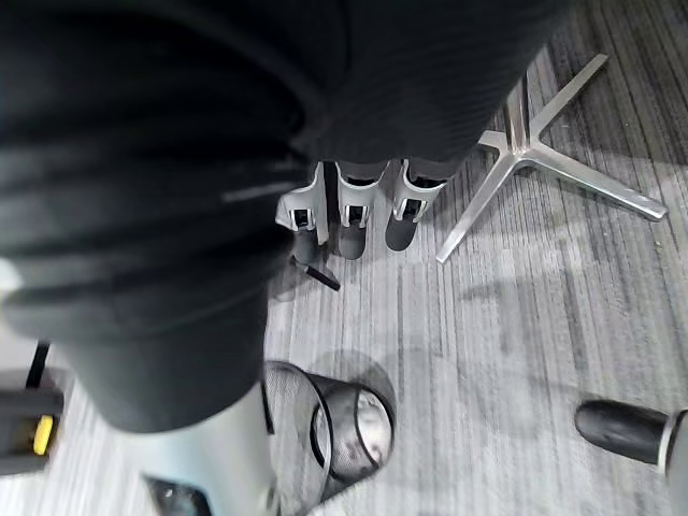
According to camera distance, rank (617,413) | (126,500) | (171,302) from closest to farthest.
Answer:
(171,302), (617,413), (126,500)

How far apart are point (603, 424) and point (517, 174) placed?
1.427ft

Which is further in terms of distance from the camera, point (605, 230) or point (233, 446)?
point (605, 230)

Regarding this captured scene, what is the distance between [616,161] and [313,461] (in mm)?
794

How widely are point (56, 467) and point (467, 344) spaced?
1.70 meters

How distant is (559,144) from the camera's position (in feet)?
1.93

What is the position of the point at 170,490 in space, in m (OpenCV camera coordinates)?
(-0.034, 0.045, 0.066)

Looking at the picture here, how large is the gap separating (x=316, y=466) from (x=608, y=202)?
2.397 feet

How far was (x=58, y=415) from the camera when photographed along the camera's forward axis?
129.0cm

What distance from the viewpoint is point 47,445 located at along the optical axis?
1.25 m

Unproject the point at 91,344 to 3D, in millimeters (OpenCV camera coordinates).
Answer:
(-39, 12, 52)

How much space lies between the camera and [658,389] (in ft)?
1.47

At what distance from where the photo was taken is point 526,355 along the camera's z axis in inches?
21.47

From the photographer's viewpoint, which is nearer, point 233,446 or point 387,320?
point 233,446

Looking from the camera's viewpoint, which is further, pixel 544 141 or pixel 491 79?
pixel 544 141

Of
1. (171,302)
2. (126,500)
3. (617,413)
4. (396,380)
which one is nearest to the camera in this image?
(171,302)

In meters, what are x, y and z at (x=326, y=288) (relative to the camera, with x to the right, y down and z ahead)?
(-0.021, 0.043, 0.802)

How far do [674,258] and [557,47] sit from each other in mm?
455

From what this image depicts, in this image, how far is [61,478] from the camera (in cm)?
126.4

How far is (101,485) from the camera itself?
1.10 metres

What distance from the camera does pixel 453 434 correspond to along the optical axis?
56.9 centimetres

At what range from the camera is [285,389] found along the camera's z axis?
0.78 meters

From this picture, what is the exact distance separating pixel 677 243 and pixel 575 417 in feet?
1.00
